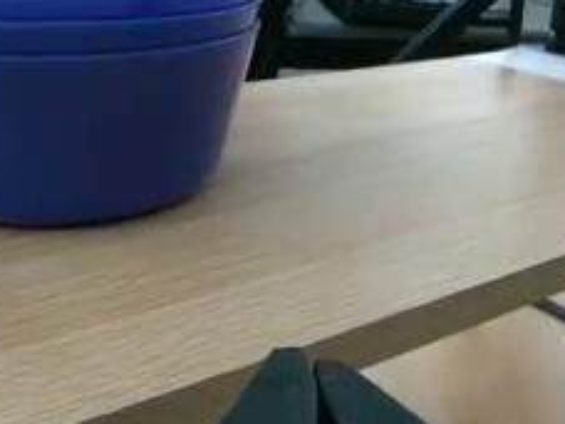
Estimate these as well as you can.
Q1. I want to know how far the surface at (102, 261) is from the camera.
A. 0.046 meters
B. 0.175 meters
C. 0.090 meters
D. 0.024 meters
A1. B.

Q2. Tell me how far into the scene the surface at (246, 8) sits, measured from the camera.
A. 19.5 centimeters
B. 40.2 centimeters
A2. A.

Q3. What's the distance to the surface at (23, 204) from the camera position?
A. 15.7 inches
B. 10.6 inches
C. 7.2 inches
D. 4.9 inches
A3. C.

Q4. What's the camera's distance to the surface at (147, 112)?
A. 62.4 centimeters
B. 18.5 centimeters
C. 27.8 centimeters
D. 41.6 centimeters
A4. B.

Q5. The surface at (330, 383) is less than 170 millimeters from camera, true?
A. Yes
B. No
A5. A.

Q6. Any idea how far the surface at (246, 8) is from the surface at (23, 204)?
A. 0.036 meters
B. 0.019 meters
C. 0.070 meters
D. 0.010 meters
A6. C.

